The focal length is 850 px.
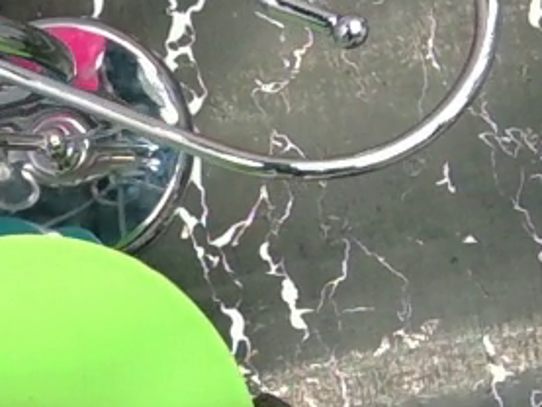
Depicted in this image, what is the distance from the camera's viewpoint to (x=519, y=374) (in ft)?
1.63

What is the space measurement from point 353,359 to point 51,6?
10.25 inches

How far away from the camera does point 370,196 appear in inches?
19.40

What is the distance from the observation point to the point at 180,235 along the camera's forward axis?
48.5cm

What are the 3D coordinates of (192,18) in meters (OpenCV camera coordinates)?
(-0.045, -0.102, 0.489)

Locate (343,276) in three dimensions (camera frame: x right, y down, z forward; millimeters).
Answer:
(37, 41, 490)

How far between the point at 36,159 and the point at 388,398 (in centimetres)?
23.5

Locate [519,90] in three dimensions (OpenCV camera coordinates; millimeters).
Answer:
(124, -56, 501)

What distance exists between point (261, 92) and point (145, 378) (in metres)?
0.36

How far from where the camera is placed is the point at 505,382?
495 mm

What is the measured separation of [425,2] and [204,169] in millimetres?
143

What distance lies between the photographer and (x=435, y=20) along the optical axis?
0.50 meters

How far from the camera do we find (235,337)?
485 mm

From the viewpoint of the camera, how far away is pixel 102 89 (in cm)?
46.4

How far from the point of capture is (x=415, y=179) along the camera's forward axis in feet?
1.62

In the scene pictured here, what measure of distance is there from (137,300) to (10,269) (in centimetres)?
2.2

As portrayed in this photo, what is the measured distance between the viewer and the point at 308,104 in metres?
0.49
